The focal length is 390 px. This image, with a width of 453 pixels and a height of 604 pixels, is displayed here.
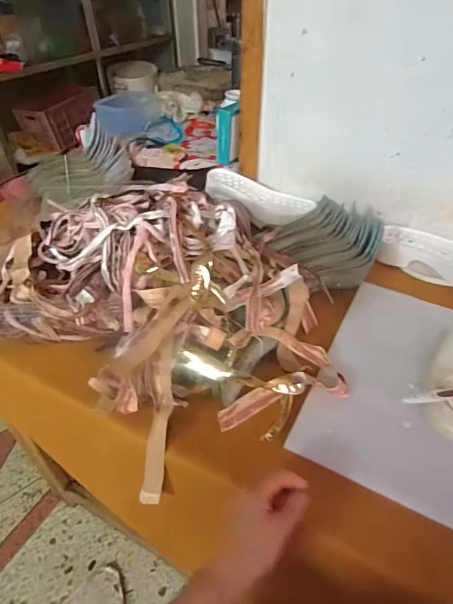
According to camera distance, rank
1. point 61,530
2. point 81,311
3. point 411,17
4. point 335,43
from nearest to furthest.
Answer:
point 81,311 → point 411,17 → point 335,43 → point 61,530

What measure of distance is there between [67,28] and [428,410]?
248.1 centimetres

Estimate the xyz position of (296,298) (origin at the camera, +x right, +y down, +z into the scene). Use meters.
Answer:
(0.095, -0.005, 0.516)

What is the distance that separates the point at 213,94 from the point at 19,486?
1295mm

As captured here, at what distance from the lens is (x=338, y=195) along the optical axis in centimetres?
81.9

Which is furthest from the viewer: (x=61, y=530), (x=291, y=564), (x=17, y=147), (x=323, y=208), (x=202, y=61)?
(x=17, y=147)

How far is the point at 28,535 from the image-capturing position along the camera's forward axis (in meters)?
1.04

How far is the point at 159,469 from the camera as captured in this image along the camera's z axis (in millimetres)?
497

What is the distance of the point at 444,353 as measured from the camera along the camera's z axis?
0.52 meters

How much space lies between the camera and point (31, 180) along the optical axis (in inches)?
33.76

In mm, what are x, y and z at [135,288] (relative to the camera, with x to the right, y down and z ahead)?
(-118, -18, 516)

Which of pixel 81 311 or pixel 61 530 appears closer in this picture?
pixel 81 311

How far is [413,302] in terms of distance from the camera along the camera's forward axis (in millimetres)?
616

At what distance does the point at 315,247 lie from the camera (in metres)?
0.71

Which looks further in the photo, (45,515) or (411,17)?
(45,515)

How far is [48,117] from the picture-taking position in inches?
83.74

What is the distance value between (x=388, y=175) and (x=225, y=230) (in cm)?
40.4

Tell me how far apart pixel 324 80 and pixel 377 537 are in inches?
28.92

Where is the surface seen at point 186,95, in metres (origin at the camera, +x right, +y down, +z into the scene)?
(-0.113, -0.598, 1.131)

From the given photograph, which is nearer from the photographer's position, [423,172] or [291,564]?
[291,564]

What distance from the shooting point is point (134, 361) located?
1.646 feet

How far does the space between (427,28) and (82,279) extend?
0.65m

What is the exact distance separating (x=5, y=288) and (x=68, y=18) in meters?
2.07
